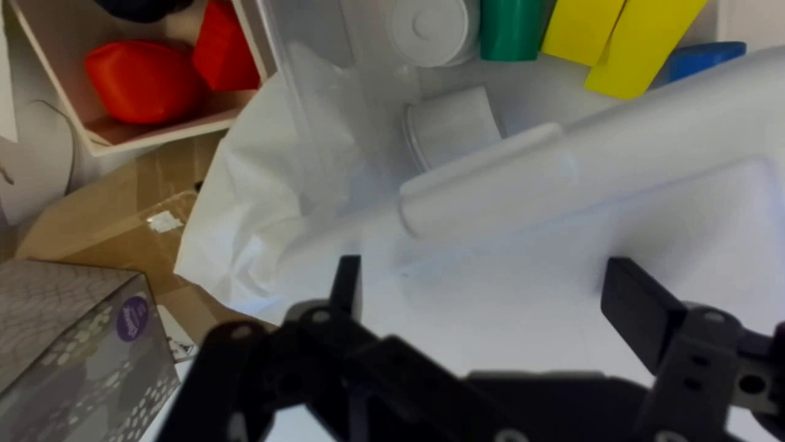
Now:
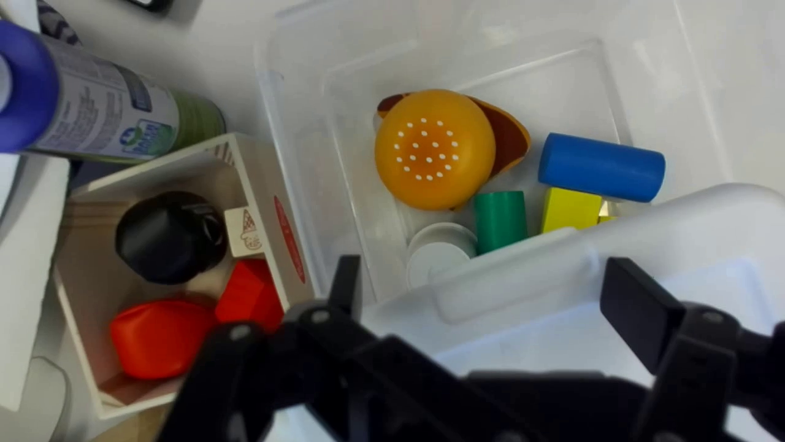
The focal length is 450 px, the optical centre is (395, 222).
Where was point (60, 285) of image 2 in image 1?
[18, 11]
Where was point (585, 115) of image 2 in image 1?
out of view
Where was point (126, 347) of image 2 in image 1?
[105, 88]
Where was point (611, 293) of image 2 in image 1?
on the gripper
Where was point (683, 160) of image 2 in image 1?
out of view
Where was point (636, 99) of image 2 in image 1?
out of view
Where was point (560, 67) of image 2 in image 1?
out of view
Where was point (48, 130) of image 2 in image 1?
out of view
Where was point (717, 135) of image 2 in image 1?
out of view
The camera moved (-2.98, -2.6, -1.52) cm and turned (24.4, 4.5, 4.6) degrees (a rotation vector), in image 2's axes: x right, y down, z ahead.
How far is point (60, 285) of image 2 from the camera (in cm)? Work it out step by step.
Same point in image 1: (18, 11)
Lens distortion: small
Without the rotation = (18, 11) rotated by (-24.4, -4.5, -4.6) degrees = (-17, 240)
Parallax in x = -17 - 60 = -77 px
Pixels from centre = -17 - 395 = -412 px
Depth = (focal length * move right - pixels from centre * move ahead) / parallax = (450 * (-2.98) - (-412) * (-1.52)) / (-77) = (-1341 - 626.24) / (-77) = -1967.24 / (-77) = 25.5 cm
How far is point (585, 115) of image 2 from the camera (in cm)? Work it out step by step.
Same point in image 1: out of view, so can't triangulate
Depth by eye: about 27.7 cm
